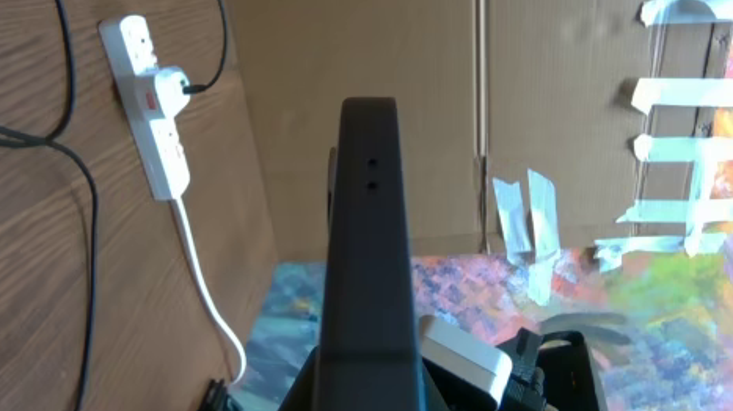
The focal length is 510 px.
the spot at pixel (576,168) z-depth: 1000 millimetres
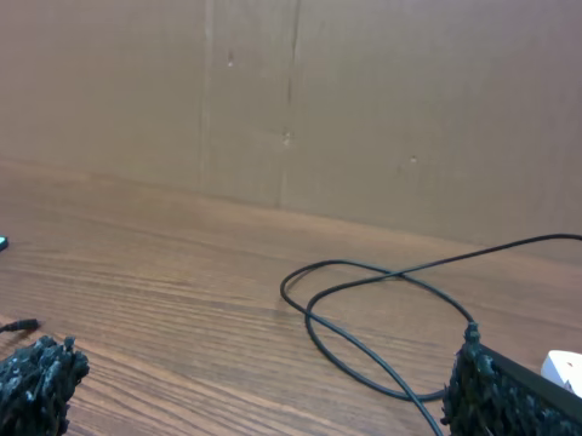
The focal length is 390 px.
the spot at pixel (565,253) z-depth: 585 millimetres
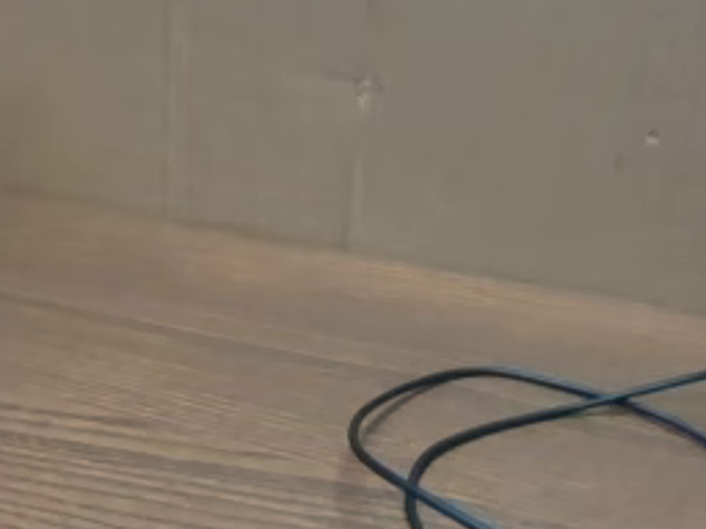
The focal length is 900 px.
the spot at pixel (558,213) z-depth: 617 millimetres
